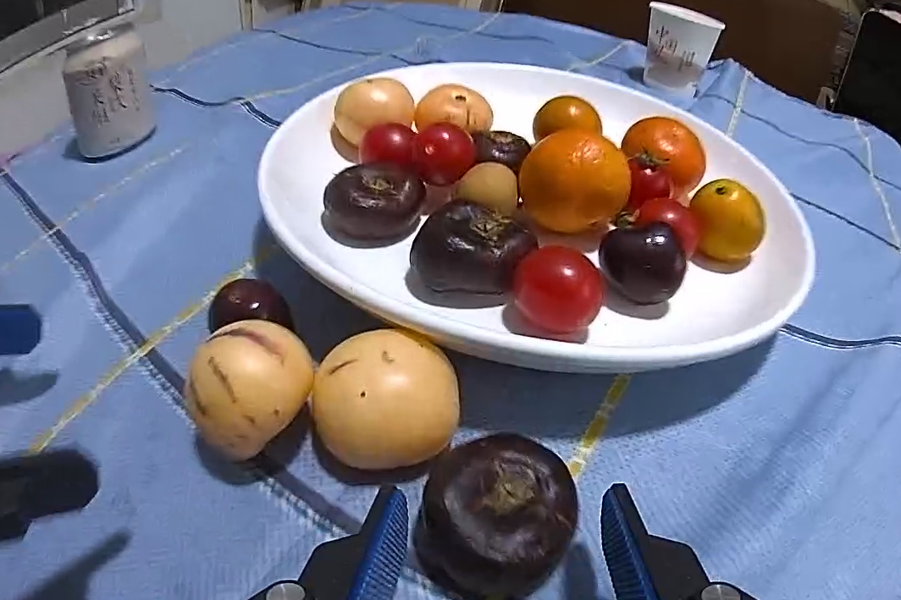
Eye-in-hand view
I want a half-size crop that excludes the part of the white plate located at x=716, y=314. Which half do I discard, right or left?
right
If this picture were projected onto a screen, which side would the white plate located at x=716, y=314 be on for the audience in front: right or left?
right
